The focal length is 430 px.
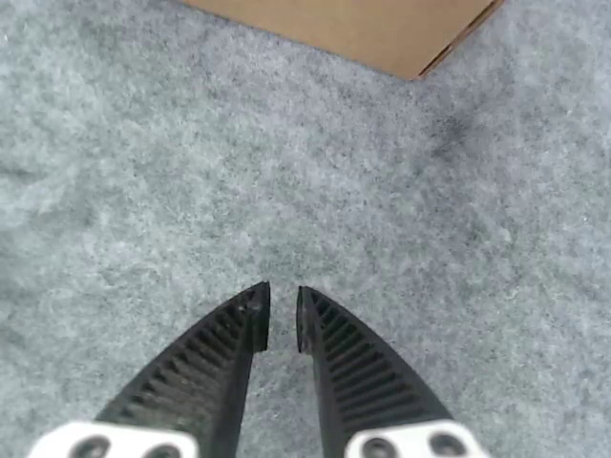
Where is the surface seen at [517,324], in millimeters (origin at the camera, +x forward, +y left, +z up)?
(223, -111, -52)

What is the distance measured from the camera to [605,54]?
244 mm

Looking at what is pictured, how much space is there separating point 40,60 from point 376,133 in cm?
15.9

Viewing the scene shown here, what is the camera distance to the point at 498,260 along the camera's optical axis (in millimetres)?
224

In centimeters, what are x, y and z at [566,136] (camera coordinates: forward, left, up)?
(23.6, -14.4, 4.7)

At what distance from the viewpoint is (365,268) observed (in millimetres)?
211

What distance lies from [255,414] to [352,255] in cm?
8.7

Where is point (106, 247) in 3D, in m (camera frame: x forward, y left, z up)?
(0.195, 0.087, -0.011)

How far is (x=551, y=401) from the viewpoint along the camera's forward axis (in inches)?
8.82

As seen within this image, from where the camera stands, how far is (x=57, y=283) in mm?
191

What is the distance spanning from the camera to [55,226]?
0.636ft

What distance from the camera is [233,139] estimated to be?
0.207 meters

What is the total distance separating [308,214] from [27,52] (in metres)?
0.147

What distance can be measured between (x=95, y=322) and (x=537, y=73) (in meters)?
0.255

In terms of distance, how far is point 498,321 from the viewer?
8.72 inches

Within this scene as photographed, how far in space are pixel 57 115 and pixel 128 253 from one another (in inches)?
2.75

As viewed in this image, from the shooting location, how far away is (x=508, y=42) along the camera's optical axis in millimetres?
234

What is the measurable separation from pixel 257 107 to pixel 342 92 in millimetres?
43
